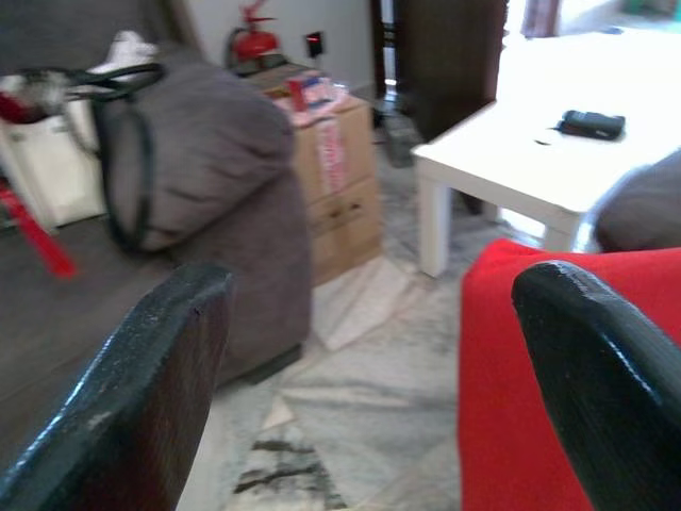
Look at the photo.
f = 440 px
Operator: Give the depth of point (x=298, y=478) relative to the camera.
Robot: It's 78.3 centimetres away.
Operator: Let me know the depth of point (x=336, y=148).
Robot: Roughly 92.9 centimetres from the viewpoint.
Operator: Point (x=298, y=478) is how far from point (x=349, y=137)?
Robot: Around 68.1 centimetres, point to point.
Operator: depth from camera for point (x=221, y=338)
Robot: Depth: 9.2 centimetres.
